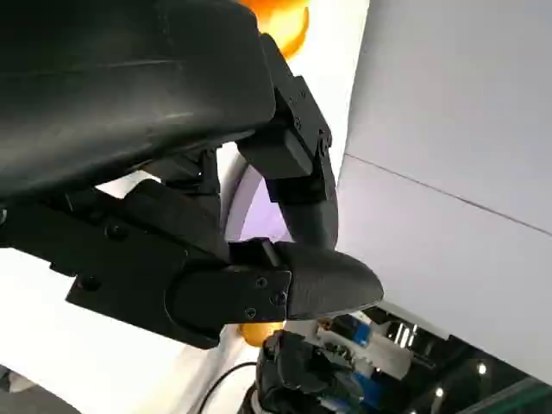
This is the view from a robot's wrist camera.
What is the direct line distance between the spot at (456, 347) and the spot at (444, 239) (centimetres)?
296.7 cm
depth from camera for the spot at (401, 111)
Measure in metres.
0.564 m
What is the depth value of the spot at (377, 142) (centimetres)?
63.3 cm
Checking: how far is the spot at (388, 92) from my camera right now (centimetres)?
55.2 cm
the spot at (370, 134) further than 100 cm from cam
Nope
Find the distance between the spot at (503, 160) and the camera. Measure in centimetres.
52.6 cm
